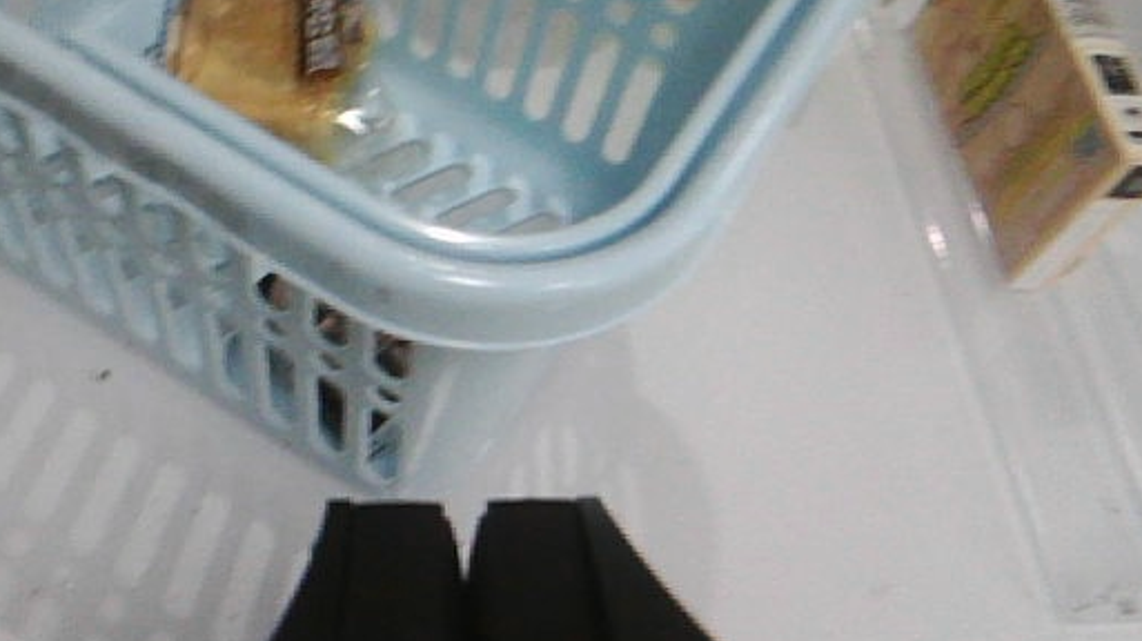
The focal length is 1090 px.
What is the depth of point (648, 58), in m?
0.409
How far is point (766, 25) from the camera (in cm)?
26.9
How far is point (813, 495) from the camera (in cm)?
40.9
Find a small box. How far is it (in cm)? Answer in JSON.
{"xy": [1047, 107], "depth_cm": 44.5}
